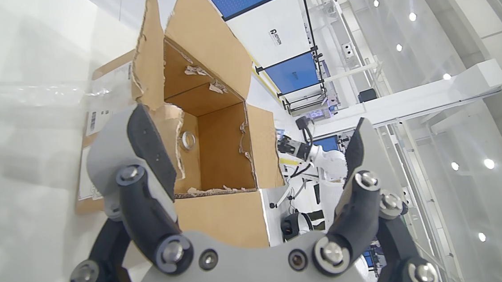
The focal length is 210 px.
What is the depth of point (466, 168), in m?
6.042
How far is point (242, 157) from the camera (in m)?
0.533
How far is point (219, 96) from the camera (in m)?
0.530
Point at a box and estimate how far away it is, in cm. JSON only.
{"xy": [212, 125], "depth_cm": 60.2}
